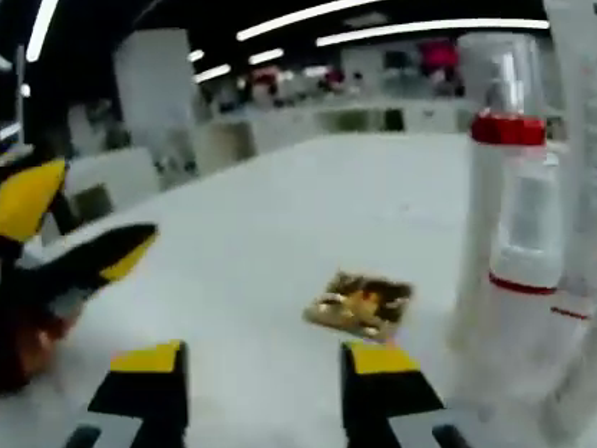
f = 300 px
Subtracting the depth of the spot at [501, 333] from that of the spot at [86, 198] gives 146 cm.
distance from the spot at [247, 48] to the broad white bench @ [271, 227] is roughly 546 cm
From the lens, the broad white bench @ [271, 227] is about 37 cm away.
In this image, the depth of the spot at [247, 48] is roughly 476 cm.
The spot at [386, 237] lies at roughly 31 cm from the camera.
The camera sees the spot at [246, 216] at a depth of 42 cm.
The distance from the camera to the spot at [428, 332] is 18 cm.
The spot at [365, 81] lies at roughly 496 cm from the camera.
